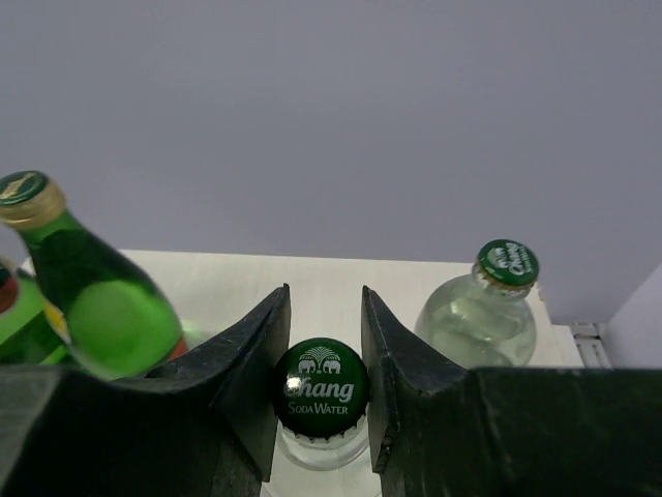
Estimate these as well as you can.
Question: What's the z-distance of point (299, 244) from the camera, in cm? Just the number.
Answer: 63

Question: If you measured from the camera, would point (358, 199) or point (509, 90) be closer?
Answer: point (509, 90)

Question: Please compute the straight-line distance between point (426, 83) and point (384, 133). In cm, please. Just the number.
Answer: 7

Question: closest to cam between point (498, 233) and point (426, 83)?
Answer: point (426, 83)

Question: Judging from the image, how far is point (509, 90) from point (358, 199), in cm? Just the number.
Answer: 23

